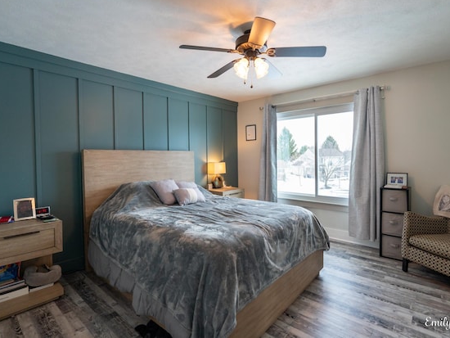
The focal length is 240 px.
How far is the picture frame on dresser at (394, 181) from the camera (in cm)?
331.8
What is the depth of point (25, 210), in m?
2.42
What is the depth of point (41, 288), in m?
2.31
